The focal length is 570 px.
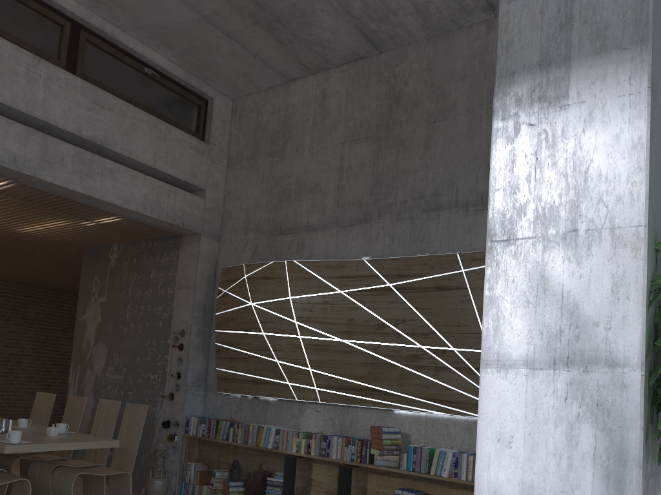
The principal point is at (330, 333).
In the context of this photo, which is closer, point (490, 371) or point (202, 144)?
point (490, 371)

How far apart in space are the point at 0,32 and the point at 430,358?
493 centimetres

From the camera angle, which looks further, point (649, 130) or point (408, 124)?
point (408, 124)

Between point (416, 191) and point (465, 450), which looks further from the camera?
point (416, 191)

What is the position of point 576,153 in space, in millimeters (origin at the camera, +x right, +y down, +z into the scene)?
(654, -479, 1508)

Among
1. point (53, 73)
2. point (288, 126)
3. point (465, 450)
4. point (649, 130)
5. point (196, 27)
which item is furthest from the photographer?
point (288, 126)

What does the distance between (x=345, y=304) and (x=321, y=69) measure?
2.84 m

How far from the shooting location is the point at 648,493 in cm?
144

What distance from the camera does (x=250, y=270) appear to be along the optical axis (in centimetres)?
646

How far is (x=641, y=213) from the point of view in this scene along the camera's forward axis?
55.1 inches

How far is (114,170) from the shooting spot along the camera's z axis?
19.7 feet

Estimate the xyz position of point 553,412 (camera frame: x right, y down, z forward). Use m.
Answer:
(0.58, 0.21, 1.46)

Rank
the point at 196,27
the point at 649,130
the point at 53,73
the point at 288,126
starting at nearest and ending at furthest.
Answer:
the point at 649,130, the point at 53,73, the point at 196,27, the point at 288,126

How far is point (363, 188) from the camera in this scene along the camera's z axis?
6.05 meters

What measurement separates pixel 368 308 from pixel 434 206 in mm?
1190

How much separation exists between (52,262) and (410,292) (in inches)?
275

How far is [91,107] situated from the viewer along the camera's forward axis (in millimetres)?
5768

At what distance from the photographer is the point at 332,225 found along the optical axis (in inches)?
245

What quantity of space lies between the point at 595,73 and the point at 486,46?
4.50m

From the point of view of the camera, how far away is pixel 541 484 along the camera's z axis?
4.79 feet

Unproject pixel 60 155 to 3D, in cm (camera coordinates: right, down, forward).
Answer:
(-263, -172, 550)

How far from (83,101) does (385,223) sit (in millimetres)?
3287

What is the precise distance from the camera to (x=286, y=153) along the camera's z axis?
6747 millimetres
